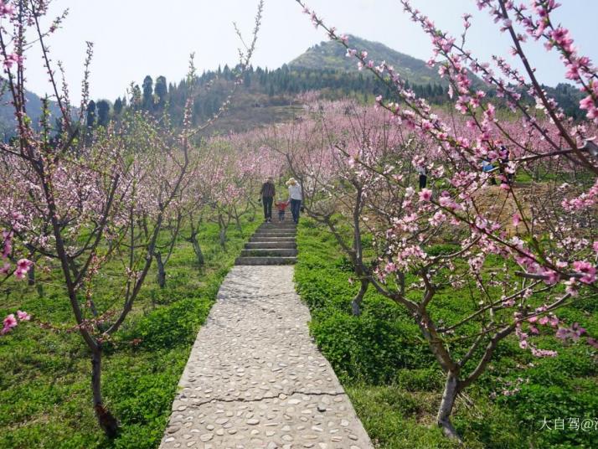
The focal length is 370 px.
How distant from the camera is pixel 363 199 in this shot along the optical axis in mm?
8781

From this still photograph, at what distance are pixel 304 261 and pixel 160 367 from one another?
7.03 meters

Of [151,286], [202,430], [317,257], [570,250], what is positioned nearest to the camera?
[202,430]

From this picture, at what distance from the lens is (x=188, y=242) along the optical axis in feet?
56.8

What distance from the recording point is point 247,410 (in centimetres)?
511

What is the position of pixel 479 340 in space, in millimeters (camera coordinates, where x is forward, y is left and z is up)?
(4590, -2217, -1425)

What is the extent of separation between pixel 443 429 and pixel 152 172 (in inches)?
479

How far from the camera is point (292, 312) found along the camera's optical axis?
8.73 meters

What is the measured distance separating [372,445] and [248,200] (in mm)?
17505

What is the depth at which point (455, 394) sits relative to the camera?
15.9 feet

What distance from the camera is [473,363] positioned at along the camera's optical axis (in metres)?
6.52

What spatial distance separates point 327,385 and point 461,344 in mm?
3023

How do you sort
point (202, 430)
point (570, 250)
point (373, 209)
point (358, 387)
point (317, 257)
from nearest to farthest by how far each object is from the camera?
point (202, 430) < point (358, 387) < point (373, 209) < point (570, 250) < point (317, 257)

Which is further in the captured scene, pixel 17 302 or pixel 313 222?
pixel 313 222

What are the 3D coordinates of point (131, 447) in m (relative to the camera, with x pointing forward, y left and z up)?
(4.49, 2.01, -2.68)

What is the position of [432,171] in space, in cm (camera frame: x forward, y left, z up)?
(470, -168, 67)

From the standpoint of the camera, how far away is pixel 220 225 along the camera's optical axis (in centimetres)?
1664

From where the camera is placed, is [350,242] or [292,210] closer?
[350,242]

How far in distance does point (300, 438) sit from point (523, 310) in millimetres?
3030

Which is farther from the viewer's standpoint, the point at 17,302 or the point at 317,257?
the point at 317,257

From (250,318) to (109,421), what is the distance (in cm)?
392

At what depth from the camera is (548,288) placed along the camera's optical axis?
3.73 metres

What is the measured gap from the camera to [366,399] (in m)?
5.34
